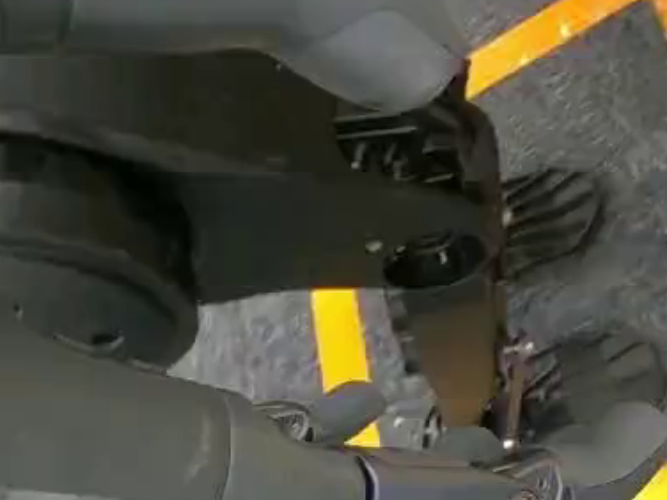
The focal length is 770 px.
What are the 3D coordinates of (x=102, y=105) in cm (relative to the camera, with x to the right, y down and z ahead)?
(-7.3, -4.7, 26.1)

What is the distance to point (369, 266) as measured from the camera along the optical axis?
13.84 inches

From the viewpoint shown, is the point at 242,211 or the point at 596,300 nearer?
the point at 242,211

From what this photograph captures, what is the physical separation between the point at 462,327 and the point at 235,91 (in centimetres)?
20.9

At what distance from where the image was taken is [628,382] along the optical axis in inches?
25.69

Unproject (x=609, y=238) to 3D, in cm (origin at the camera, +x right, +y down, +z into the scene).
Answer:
(27.0, -1.1, 72.2)

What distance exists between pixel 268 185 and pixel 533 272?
1.734 ft

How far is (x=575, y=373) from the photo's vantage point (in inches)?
27.00

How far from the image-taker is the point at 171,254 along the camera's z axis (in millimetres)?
271

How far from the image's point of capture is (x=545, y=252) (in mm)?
754

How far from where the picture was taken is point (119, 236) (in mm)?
251

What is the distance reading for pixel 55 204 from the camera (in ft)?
0.794

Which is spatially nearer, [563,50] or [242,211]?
[242,211]

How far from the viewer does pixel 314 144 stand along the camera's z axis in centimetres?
29.9

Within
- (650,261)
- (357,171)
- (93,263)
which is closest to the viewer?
(93,263)

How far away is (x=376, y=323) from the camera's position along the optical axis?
0.874 metres

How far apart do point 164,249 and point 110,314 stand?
2.6 cm

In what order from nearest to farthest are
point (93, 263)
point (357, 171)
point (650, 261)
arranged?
1. point (93, 263)
2. point (357, 171)
3. point (650, 261)

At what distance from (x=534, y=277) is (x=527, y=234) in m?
0.045

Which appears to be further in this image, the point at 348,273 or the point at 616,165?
the point at 616,165

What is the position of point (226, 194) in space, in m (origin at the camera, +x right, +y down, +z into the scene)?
(-0.037, -0.020, 0.285)

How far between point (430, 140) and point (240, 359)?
688 millimetres

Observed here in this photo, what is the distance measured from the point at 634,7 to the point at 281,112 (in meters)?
0.649
